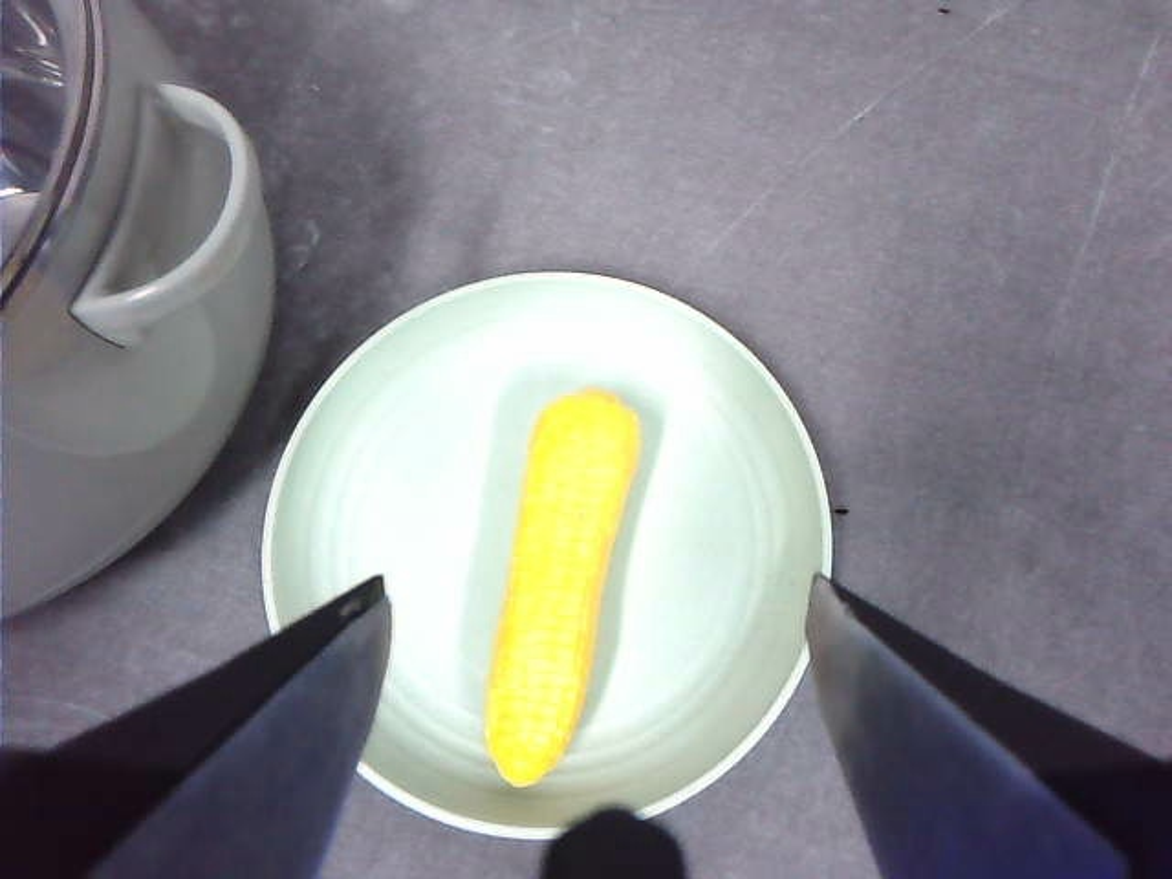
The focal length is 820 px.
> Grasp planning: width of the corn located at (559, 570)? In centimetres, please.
Best guess: 3.2 centimetres.
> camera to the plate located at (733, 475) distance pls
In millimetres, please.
Estimated at 319 millimetres.
